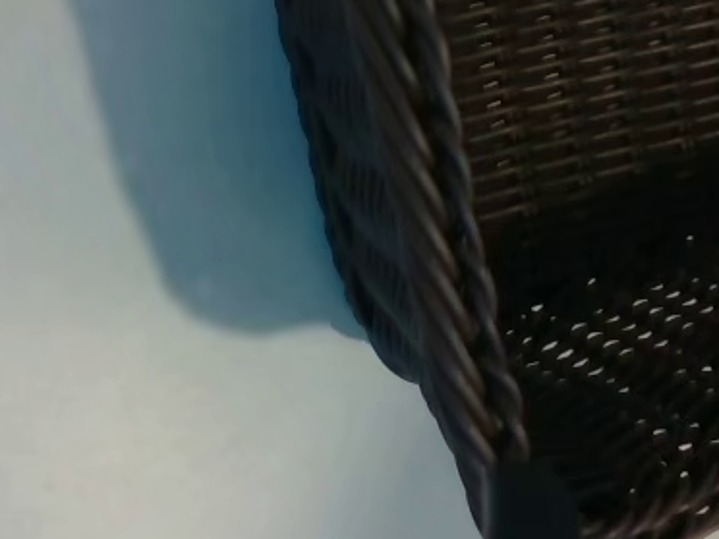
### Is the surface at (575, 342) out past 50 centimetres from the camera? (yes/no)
no

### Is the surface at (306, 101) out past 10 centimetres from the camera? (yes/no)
yes

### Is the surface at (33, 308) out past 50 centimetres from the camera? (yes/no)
no

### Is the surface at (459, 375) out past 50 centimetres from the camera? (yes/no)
no

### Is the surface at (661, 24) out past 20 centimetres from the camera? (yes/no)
yes

